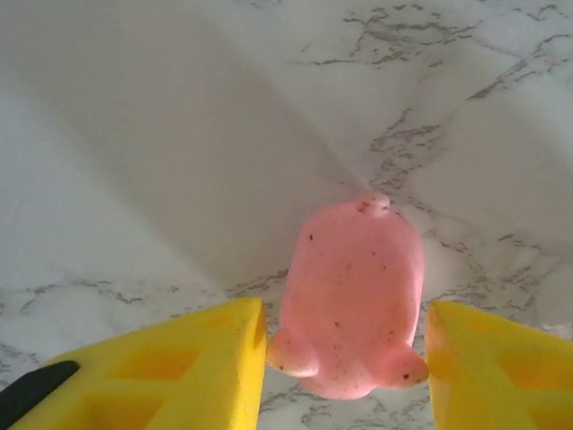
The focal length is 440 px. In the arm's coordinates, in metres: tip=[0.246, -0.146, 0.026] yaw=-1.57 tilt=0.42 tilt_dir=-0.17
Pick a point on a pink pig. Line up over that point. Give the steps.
Pink pig: at (353, 288)
Going straight down, the gripper lands at: (347, 322)
Gap right in the image ≈ 0.001 m
Gap up in the image ≈ 0.009 m
Image right, in the arm's axes = (cos(yaw), sin(yaw)) = (cos(-1.57), sin(-1.57)) = (0.001, -1.000)
Image up, in the arm's axes = (-sin(yaw), cos(yaw)) = (1.000, 0.001)
Move = gap right · image right + gap up · image up = 0.001 · (0.001, -1.000) + 0.009 · (1.000, 0.001) = (0.009, -0.001) m
Goal = tip + move = (0.246, -0.146) + (0.009, -0.001) = (0.255, -0.147) m
Length of the move = √(0.009² + (-0.001)²) = 0.009 m
Lined up already (within 0.02 m)? 0.009 < 0.02, so yes
